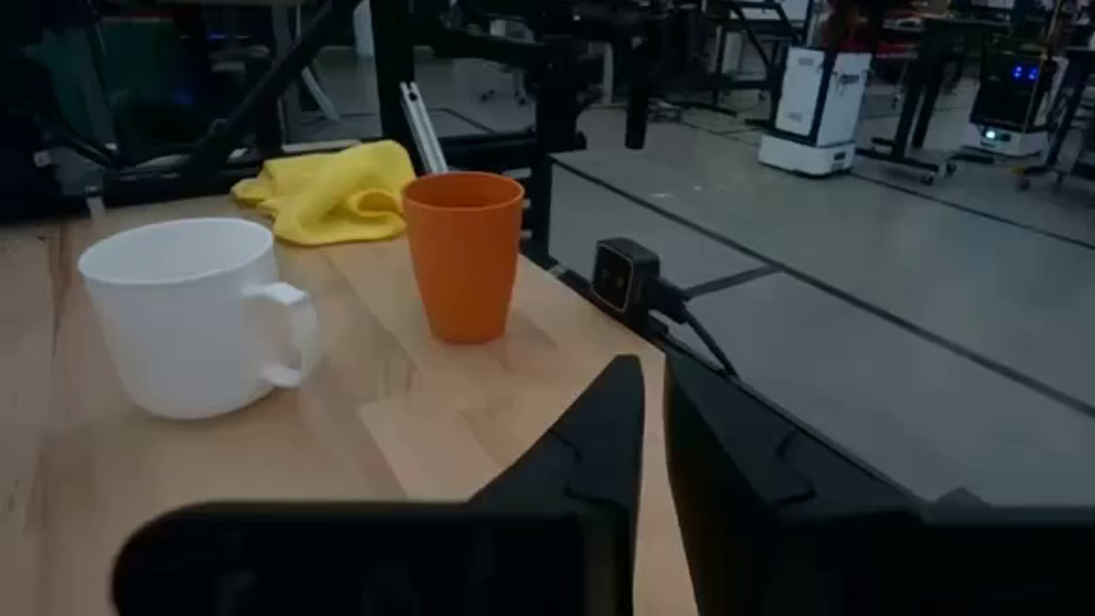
Operator: What width must the gripper clear to close on the red-orange cup? Use m. Number only.
Robot: 0.07
Operator: How long is the red-orange cup, measured along its longest visible side? Use m. Number only.
Robot: 0.12
Operator: Out of the crumpled yellow cloth and the white mug, which one is the farther away?
Robot: crumpled yellow cloth
Operator: The white mug — how wide is it in reality? Use m. Number only.
Robot: 0.09
Operator: How far is the small black box from where the picture was taken? Use m. Number only.
Robot: 0.45
Operator: Please report the distance between the lens and the red-orange cup. Use m. Number only.
Robot: 0.39
